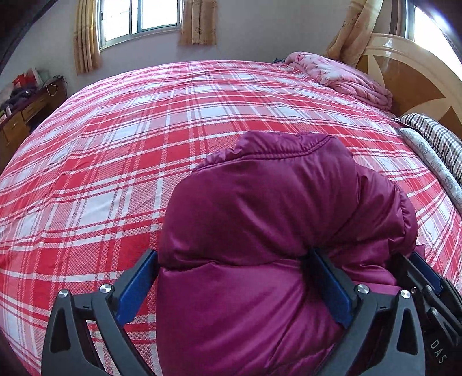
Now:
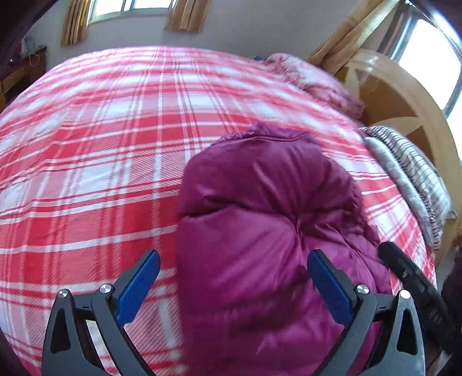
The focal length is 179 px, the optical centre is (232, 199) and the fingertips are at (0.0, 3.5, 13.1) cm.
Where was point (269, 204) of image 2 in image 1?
[267, 252]
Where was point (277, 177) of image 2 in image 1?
[278, 212]
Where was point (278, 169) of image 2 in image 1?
[279, 200]
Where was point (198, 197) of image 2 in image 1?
[170, 249]
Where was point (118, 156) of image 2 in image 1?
[120, 184]
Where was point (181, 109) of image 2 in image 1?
[190, 123]
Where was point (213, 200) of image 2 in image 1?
[186, 254]
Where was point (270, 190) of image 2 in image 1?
[266, 234]
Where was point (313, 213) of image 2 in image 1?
[343, 247]
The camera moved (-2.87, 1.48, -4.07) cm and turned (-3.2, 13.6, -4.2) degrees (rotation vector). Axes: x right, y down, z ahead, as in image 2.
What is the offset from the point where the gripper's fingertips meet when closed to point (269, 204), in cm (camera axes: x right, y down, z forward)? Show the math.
Match in image 1: (267, 252)
Lens distortion: small
Corrected for the turn = (267, 252) rotated by (3.2, -13.6, 4.2) degrees = (220, 241)
Shift in x = 220 − 269 = -49 px
Pixels from centre = 220 − 232 = -12 px
Depth = (focal length × move right − pixels from centre × move ahead) ÷ shift = (179 × (-2.87) − (-12) × (-4.07)) ÷ (-49) = (-513.73 − 48.84) ÷ (-49) = -562.57 ÷ (-49) = 11.5 cm
Right of the camera = (x − centre x) × depth ÷ focal length = (269 − 232) × 11.5 ÷ 179 = 2.4 cm
Down from the camera = (y − centre y) × depth ÷ focal length = (204 − 199) × 11.5 ÷ 179 = 0.3 cm
Offset = (right, down, depth) − fingertips = (2.4, 0.3, 11.5) − (0.0, 3.5, 13.1) = (2.4, -3.2, -1.6) cm
Between the fingers? no
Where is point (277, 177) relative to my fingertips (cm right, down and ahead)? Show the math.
Match in image 1: (278, 212)
Lens distortion: small
Corrected for the turn = (278, 212) rotated by (3.2, -13.6, 4.2) degrees = (234, 203)
Shift in x = 234 − 277 = -43 px
Pixels from centre = 234 − 232 = 2 px
Depth = (focal length × move right − pixels from centre × move ahead) ÷ shift = (179 × (-2.87) − 2 × (-4.07)) ÷ (-43) = (-513.73 − (-8.14)) ÷ (-43) = -505.59 ÷ (-43) = 11.8 cm
Right of the camera = (x − centre x) × depth ÷ focal length = (277 − 232) × 11.8 ÷ 179 = 3.0 cm
Down from the camera = (y − centre y) × depth ÷ focal length = (177 − 199) × 11.8 ÷ 179 = -1.5 cm
Offset = (right, down, depth) − fingertips = (3.0, -1.5, 11.8) − (0.0, 3.5, 13.1) = (3.0, -5.0, -1.3) cm
Between the fingers? no
